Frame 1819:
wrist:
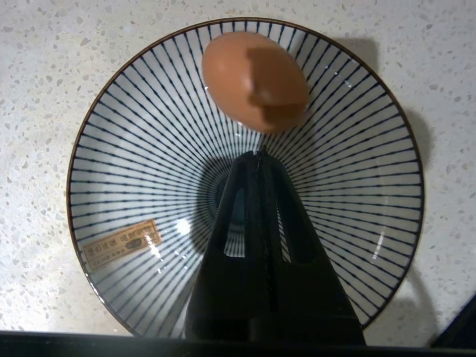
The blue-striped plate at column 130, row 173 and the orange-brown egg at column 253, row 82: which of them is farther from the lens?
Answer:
blue-striped plate
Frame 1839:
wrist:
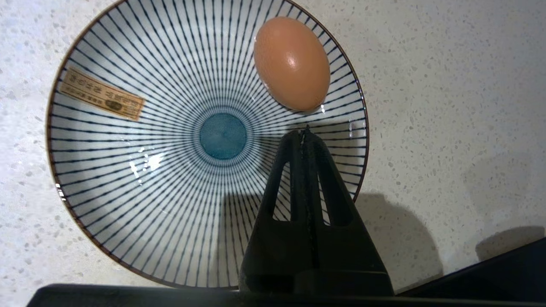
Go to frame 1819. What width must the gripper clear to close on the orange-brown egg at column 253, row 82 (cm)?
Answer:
4.1
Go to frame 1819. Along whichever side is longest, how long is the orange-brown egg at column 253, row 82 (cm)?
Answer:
5.8
